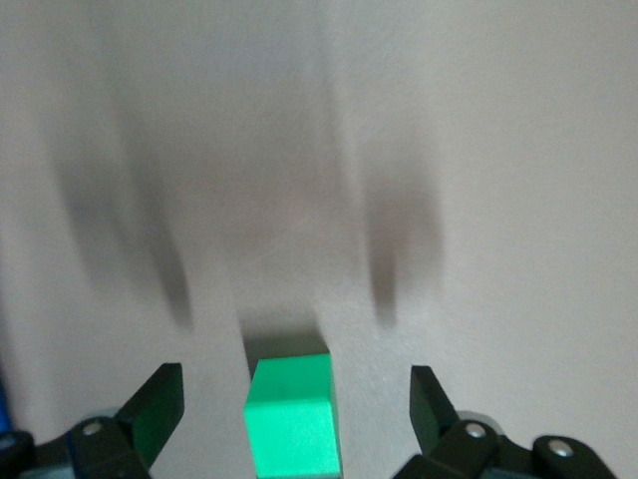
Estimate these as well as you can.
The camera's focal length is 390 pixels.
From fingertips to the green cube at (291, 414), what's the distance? 25 mm
